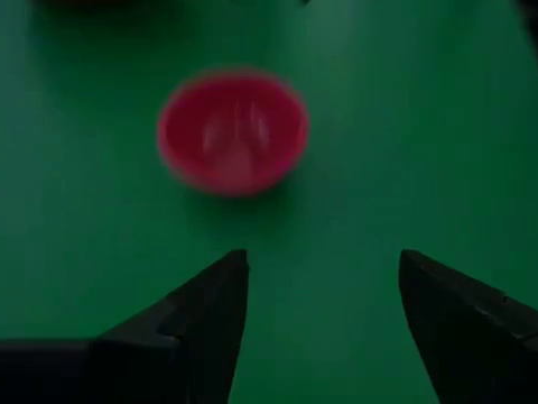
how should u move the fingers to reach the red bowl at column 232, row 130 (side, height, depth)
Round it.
You'd move 7 centimeters left, 1 centimeter up and 25 centimeters forward.
